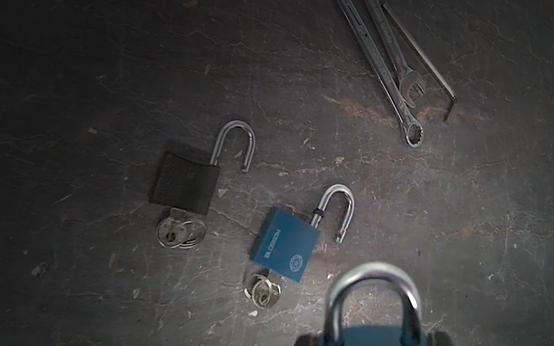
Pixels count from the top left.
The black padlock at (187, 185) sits 25.5 centimetres from the camera.
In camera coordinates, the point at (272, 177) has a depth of 29.0 centimetres.
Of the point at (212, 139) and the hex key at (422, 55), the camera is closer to the point at (212, 139).
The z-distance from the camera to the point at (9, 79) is 23.5 centimetres.
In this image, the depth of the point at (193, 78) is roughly 26.9 centimetres.
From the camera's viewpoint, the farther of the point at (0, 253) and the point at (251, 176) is the point at (251, 176).
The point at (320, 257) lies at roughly 30.6 centimetres from the camera.
